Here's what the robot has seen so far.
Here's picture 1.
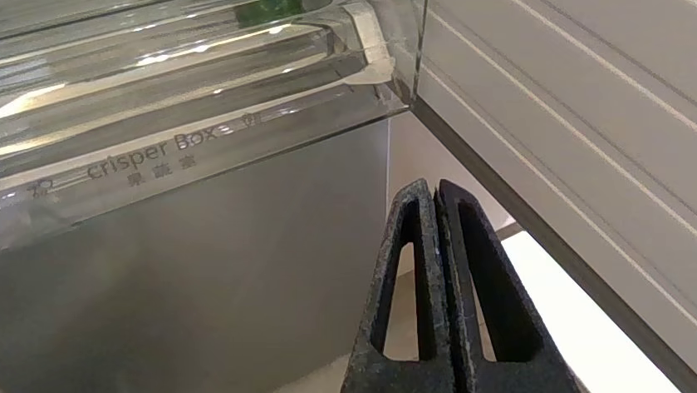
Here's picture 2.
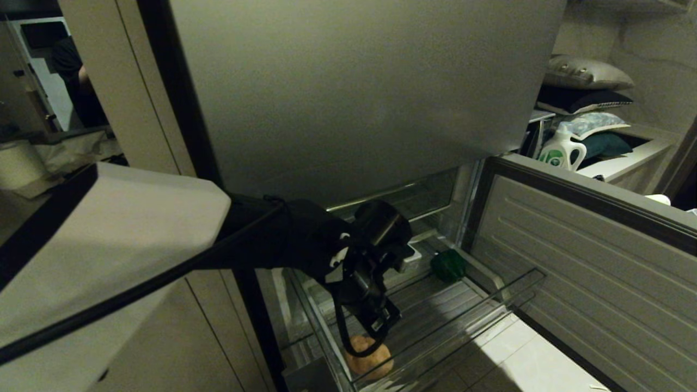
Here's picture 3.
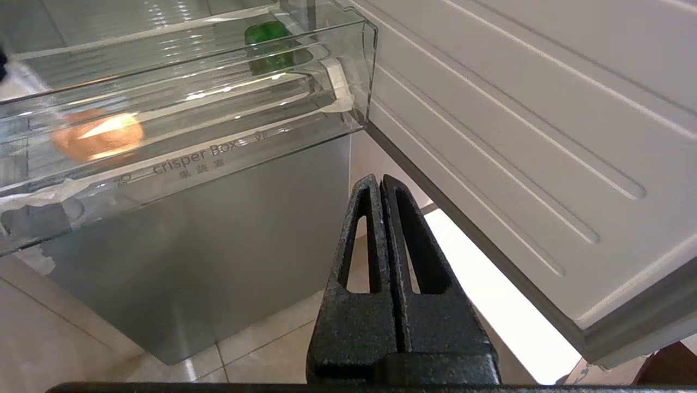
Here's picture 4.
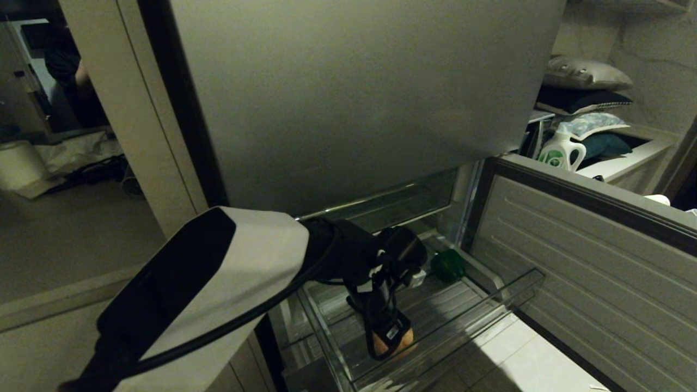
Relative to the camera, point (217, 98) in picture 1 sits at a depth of 45.0 cm.
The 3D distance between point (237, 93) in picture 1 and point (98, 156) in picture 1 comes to 11.8 cm.
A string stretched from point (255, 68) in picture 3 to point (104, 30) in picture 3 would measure 34.8 cm.
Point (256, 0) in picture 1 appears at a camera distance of 42.9 cm.
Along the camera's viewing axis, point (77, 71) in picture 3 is 52.5 cm out.
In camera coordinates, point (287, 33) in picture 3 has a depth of 52.3 cm.
